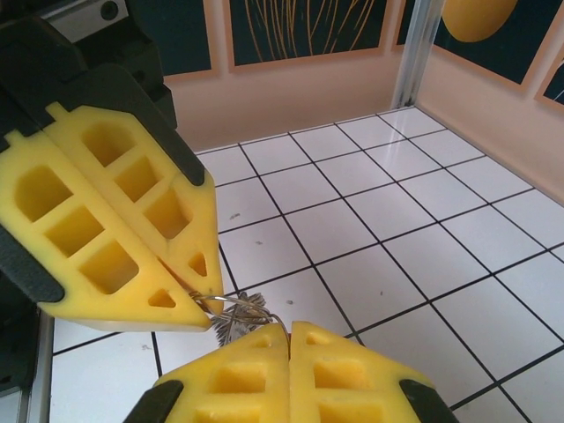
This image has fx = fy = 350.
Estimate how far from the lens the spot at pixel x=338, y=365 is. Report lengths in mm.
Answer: 70 mm.
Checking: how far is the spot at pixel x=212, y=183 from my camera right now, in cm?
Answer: The spot at pixel x=212, y=183 sits about 9.6 cm away.
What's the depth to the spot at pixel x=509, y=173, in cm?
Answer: Looks like 58.2 cm.
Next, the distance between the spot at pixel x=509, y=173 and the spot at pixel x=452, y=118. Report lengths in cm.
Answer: Estimated: 19.0 cm.
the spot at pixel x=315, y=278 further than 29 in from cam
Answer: No
